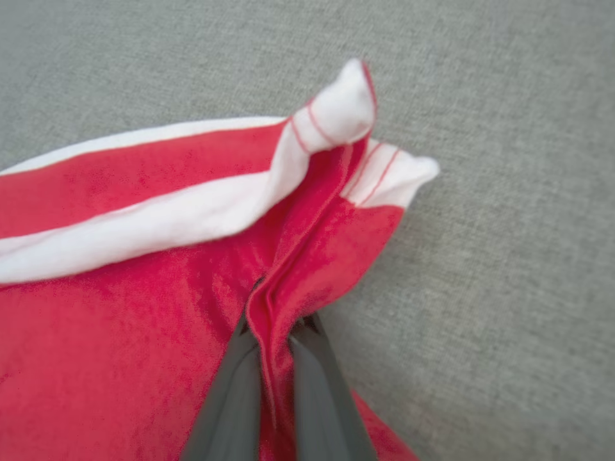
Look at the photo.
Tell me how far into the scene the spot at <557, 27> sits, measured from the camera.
106 mm
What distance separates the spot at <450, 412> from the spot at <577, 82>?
97 mm
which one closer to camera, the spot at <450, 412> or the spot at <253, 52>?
the spot at <450, 412>
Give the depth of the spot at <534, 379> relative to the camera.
73 mm
